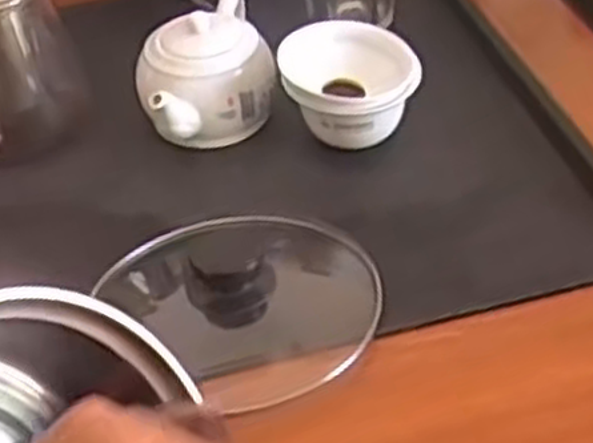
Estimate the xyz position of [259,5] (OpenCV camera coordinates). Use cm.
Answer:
(-2.5, -14.4, 64.4)

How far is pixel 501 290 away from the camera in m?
0.489

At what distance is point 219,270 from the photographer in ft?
1.531

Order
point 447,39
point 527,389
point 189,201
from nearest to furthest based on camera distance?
point 527,389 < point 189,201 < point 447,39

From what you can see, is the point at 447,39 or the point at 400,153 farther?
the point at 447,39

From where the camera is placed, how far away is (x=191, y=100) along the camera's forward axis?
0.567 metres

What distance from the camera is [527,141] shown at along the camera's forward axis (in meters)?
0.567

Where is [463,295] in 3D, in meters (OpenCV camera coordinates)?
(0.083, 0.037, 0.486)

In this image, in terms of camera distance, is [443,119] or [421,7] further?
[421,7]

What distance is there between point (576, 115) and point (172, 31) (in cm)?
24.7

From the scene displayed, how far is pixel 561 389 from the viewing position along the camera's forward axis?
17.29 inches

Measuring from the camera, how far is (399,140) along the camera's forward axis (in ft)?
1.909

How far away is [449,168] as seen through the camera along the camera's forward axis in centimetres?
56.1

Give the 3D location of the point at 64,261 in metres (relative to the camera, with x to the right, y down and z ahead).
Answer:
(-0.128, 0.022, 0.542)

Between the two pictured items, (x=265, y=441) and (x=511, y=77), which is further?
(x=511, y=77)

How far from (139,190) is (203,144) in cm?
4.8

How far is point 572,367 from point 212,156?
250 millimetres

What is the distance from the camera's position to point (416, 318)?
1.560 feet

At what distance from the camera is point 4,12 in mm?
566

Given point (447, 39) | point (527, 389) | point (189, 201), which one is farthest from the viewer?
point (447, 39)

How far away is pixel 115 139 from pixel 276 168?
0.338ft

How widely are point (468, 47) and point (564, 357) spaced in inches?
9.97

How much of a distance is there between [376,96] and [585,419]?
0.218 metres
